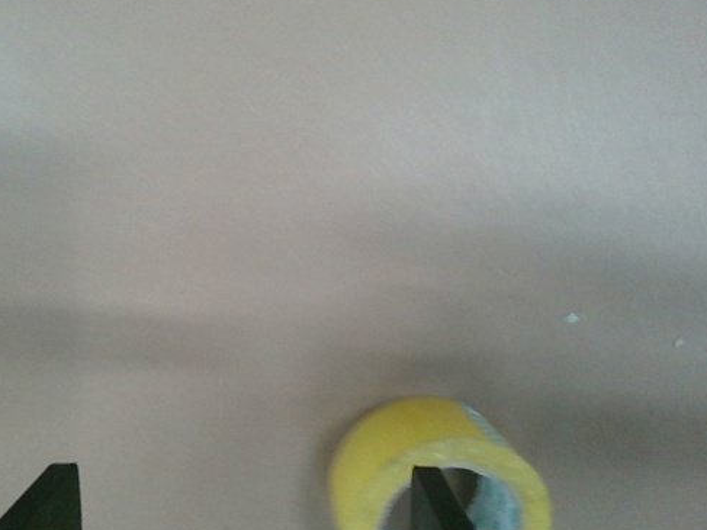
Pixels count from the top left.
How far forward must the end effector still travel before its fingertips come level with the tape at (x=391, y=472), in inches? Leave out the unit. 4.0
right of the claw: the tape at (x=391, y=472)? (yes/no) Yes
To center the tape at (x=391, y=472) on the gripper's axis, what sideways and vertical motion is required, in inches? right by 2.5, down by 1.4
